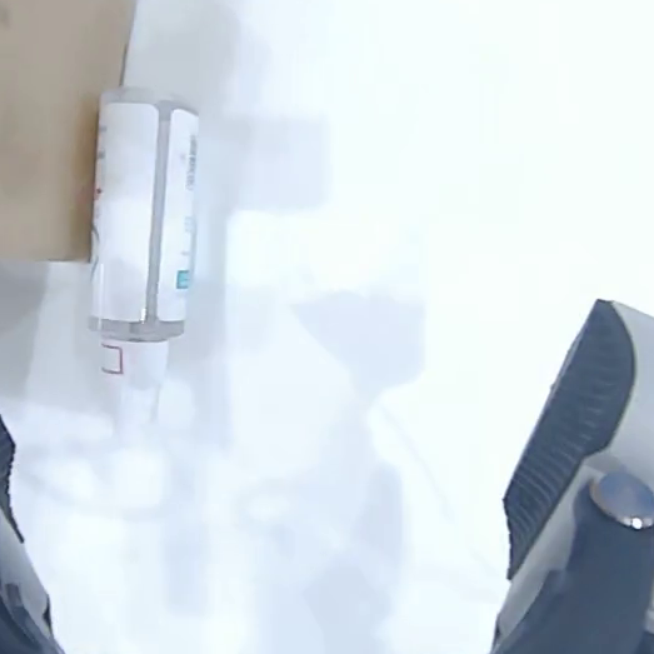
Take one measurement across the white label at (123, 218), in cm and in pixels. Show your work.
True size ≈ 8.3 cm
Endpoints: (117, 319), (130, 103)
Size in the image = √((130 − 117)² + (319 − 103)²) = 216 px
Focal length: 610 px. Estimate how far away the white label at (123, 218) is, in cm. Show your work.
Depth = focal length × true size / size in the image = 610 × 8.3 / 216 = 23.4 cm
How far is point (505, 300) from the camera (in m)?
0.257
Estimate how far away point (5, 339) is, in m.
0.284
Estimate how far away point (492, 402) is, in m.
0.262
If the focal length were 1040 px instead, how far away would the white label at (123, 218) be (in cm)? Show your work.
Depth = focal length × true size / size in the image = 1040 × 8.3 / 216 = 40.0 cm
